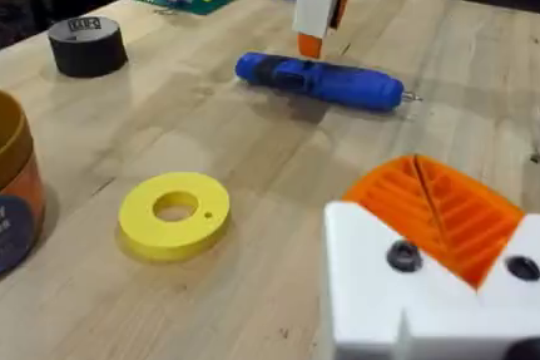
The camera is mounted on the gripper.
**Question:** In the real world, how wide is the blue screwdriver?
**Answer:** 46 millimetres

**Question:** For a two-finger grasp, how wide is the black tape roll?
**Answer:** 84 millimetres

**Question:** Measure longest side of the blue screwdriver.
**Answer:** 230 millimetres

